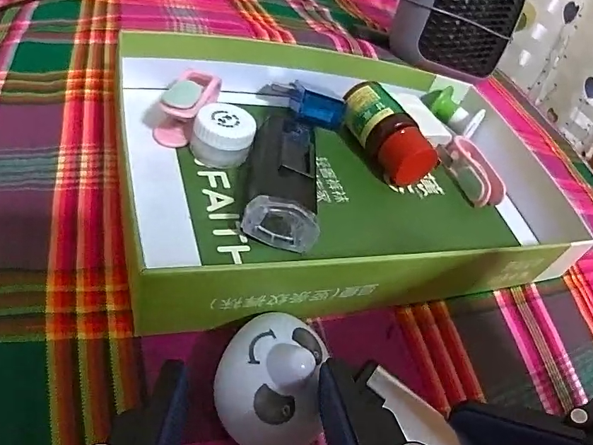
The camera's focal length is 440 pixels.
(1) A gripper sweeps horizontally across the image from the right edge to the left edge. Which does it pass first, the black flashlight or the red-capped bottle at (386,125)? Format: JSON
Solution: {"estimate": "the red-capped bottle"}
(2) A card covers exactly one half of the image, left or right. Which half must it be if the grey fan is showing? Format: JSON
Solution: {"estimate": "left"}
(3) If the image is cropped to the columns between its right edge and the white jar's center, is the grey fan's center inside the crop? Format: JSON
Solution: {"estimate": "yes"}
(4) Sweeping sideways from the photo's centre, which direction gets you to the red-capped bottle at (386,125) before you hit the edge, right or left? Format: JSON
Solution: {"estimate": "right"}
